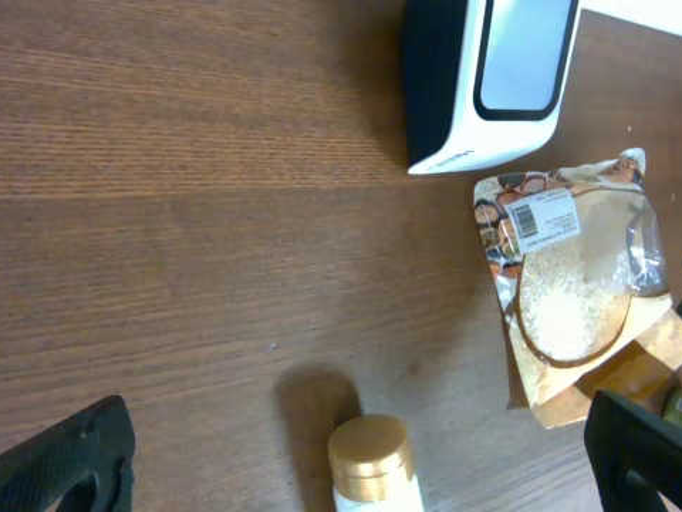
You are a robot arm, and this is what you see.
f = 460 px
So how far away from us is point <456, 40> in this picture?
9.5 inches
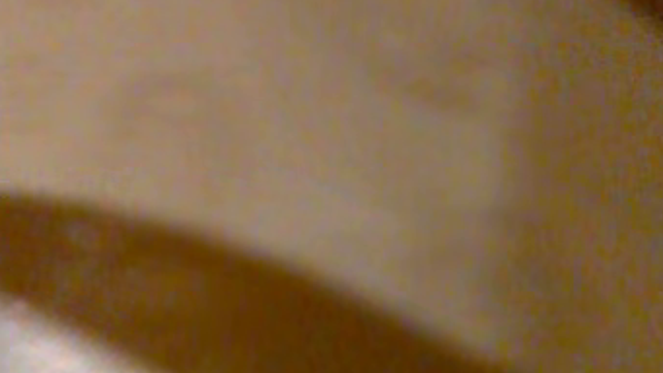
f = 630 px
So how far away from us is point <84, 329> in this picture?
5.1 inches
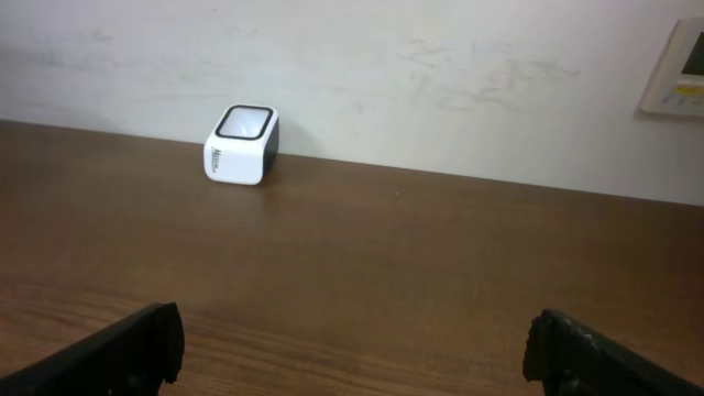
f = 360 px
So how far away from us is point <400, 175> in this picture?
23.3 inches
